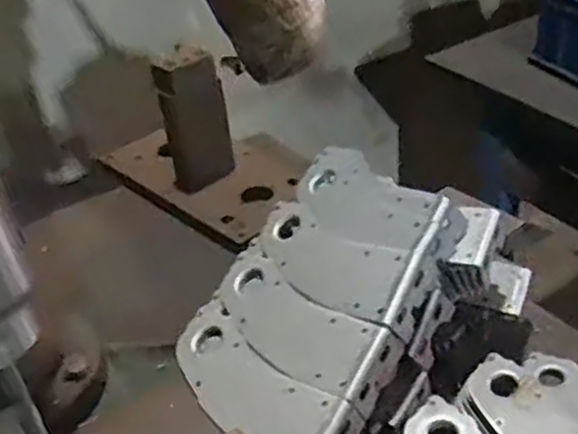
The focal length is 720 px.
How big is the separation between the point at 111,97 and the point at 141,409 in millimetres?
838

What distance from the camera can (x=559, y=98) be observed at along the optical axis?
110.9 centimetres

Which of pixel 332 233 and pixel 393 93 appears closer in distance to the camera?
pixel 332 233

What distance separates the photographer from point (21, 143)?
1.256 m

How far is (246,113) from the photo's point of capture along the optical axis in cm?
148.2

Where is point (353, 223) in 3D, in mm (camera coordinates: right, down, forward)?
(54, 6, 596)

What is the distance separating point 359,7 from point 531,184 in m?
0.576

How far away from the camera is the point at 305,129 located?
1542mm

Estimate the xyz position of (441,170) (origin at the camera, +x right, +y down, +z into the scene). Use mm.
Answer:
(377, -114, 1761)

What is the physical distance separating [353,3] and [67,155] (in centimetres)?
67.2

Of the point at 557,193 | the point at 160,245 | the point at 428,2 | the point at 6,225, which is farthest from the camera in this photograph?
the point at 428,2

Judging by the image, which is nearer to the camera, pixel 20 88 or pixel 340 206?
pixel 340 206

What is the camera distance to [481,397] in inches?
22.22

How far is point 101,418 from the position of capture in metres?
0.546

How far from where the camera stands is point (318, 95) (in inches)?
61.91

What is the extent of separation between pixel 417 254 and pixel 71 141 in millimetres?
901

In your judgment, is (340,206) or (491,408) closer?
(491,408)

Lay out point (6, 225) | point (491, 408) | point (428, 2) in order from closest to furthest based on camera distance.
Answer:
1. point (6, 225)
2. point (491, 408)
3. point (428, 2)

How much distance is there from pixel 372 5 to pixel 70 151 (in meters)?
0.706

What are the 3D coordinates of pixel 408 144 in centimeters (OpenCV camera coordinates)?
(29.8, -18.0, 178.9)

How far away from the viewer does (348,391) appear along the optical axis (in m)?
0.501

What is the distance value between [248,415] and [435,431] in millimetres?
142

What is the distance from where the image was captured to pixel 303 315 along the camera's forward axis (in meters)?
0.562
